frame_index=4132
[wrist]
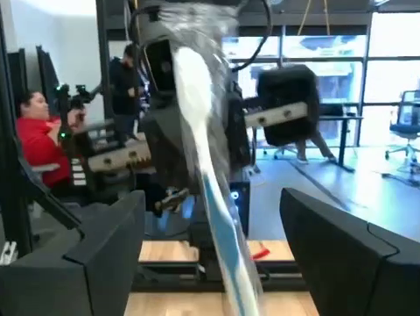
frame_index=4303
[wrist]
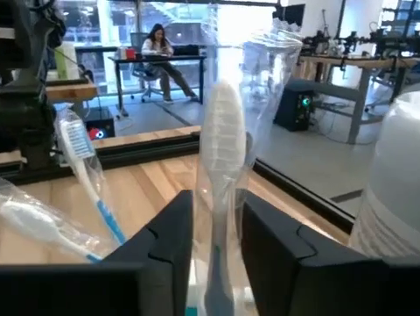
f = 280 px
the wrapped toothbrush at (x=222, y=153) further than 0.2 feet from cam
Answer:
yes
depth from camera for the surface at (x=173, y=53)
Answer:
14.1 feet
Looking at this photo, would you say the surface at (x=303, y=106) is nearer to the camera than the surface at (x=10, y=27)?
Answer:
no
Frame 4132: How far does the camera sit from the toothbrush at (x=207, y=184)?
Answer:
0.5 feet
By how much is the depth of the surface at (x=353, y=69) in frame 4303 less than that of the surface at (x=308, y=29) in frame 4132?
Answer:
4.0 feet
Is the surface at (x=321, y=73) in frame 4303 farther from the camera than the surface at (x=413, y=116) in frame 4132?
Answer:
no
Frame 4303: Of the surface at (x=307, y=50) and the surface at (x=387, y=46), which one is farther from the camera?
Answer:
the surface at (x=307, y=50)
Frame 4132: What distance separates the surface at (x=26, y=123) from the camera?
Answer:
6.2 feet
